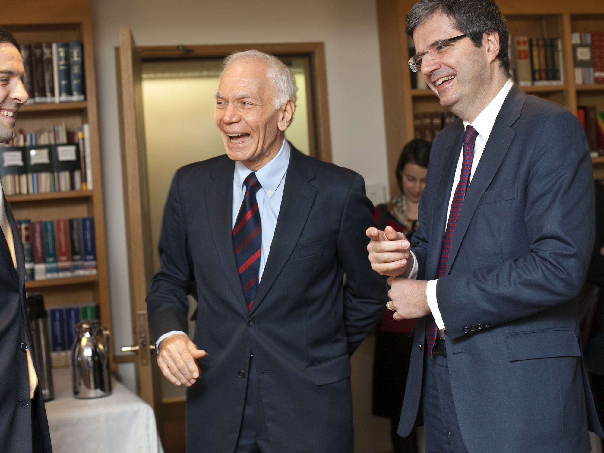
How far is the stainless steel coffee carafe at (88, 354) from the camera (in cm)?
261.5
